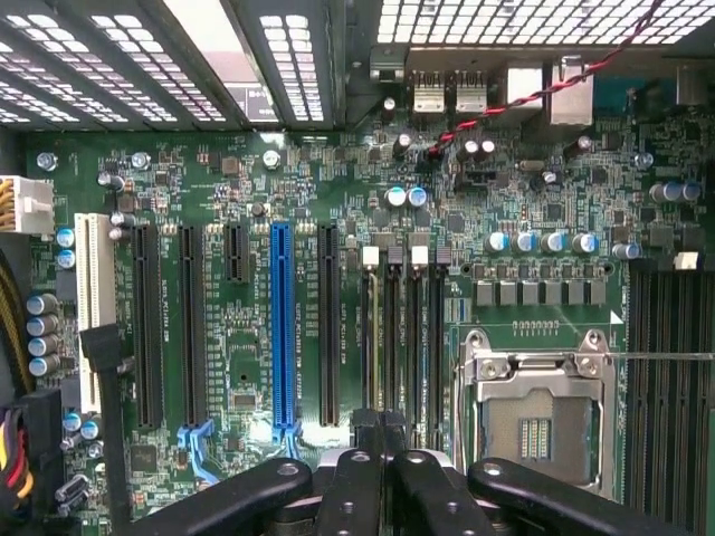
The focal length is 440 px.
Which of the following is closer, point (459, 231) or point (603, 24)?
point (603, 24)

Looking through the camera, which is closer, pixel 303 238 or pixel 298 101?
pixel 298 101

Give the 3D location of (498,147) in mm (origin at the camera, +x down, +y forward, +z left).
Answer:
(-57, 200, -65)

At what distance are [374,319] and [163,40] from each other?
132mm

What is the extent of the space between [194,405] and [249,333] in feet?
0.132

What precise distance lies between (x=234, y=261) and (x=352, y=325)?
0.060 meters

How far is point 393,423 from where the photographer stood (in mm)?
132

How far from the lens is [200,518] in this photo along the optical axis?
0.252ft

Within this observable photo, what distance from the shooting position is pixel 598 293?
198 mm

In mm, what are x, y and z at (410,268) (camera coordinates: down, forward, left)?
(-2, 193, -24)

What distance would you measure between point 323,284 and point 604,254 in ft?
0.430

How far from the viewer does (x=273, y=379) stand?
19.5cm

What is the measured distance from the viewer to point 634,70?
0.180 m

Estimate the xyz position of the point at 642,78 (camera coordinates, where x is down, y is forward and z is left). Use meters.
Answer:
(-0.083, 0.186, -0.122)

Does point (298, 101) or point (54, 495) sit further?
point (54, 495)

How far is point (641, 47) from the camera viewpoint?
16.4cm

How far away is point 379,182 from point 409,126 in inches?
1.12

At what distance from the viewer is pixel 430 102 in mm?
183

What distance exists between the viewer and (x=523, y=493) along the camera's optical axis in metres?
0.087

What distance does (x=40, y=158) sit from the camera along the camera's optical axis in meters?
0.193

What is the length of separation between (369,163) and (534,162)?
0.074m
